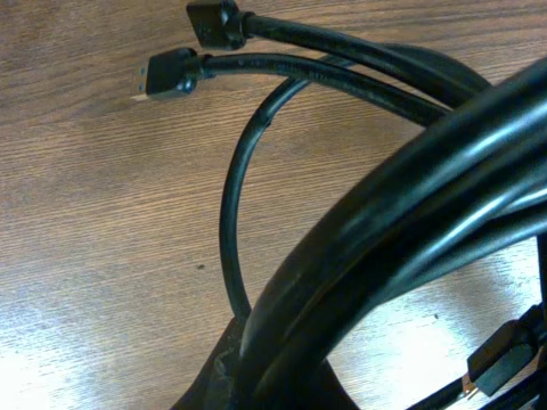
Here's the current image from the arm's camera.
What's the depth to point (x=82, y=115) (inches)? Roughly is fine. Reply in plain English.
From the viewpoint of this photo, point (x=82, y=115) is 9 in away.
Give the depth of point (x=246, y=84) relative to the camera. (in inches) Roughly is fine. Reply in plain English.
Relative to the camera, point (x=246, y=84) sits at a depth of 10 in.
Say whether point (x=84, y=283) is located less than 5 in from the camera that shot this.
no
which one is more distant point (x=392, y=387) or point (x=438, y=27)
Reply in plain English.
Of point (x=392, y=387) and point (x=438, y=27), the one sitting further away is point (x=392, y=387).
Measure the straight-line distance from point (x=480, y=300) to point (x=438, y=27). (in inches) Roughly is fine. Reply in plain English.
Going straight from point (x=480, y=300) to point (x=438, y=27) covers 8 in.
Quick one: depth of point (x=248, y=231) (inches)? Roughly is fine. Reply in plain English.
Seen from the camera, point (x=248, y=231) lies at a depth of 10 in.
